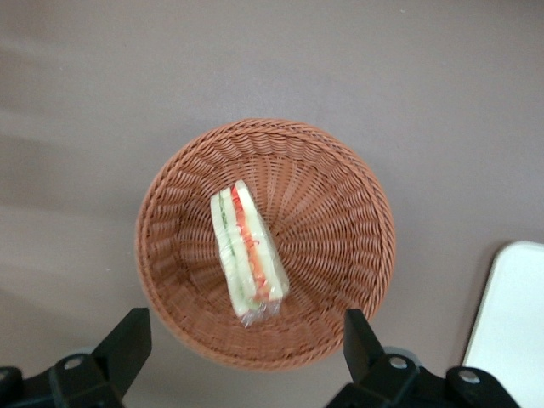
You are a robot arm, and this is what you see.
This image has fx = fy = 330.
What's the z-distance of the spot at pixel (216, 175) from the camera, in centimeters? 39.9
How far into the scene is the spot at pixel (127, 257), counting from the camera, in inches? 16.8
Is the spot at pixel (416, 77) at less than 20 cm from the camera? Nope.
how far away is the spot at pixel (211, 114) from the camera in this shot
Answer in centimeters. 40.2
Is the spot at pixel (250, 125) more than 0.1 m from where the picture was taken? Yep.
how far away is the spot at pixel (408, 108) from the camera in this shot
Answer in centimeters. 40.3
